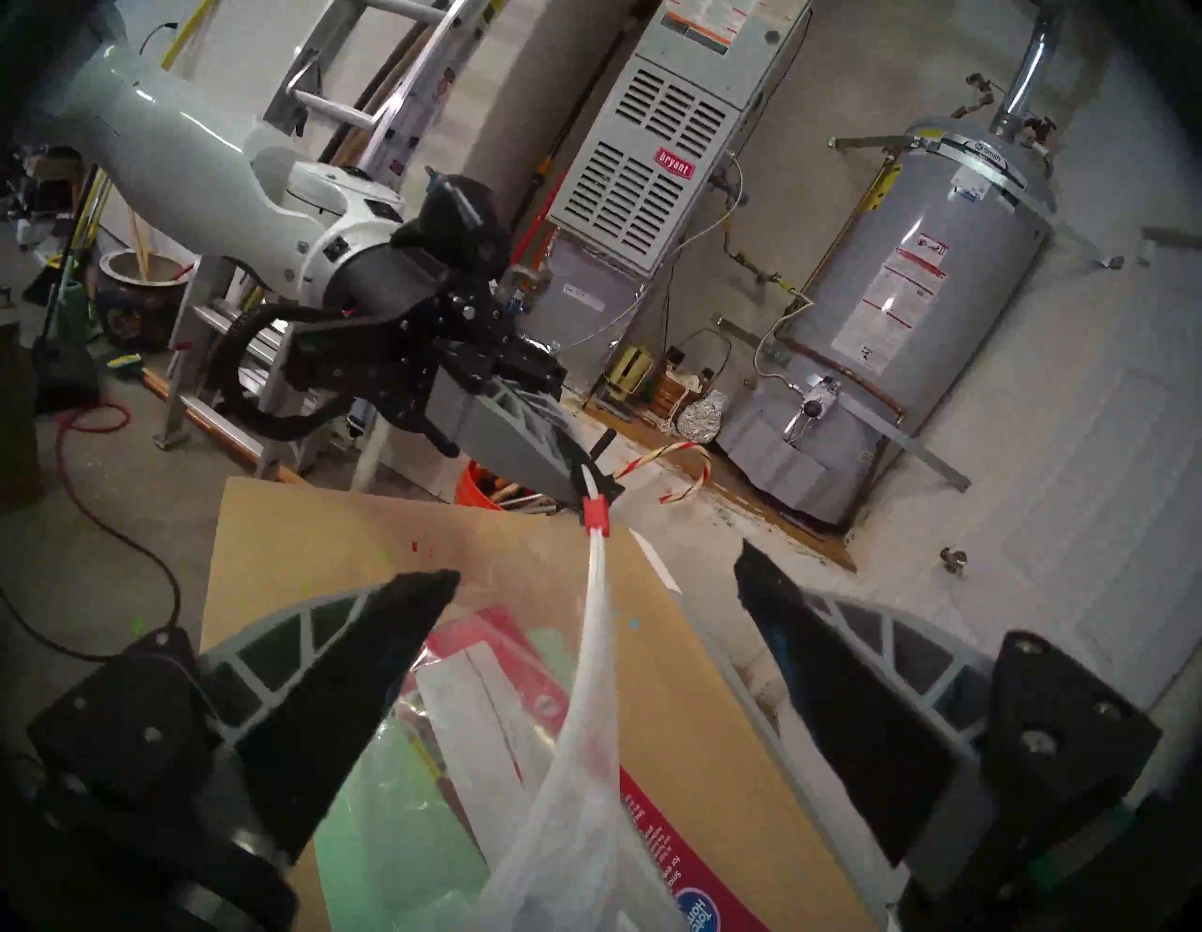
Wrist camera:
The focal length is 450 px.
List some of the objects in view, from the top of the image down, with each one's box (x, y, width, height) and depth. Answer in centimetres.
aluminum ladder: [154, 0, 353, 478], 93.8 cm
gray water heater: [717, 0, 404, 528], 127.4 cm
orange bucket: [455, 460, 49, 51], 142.4 cm

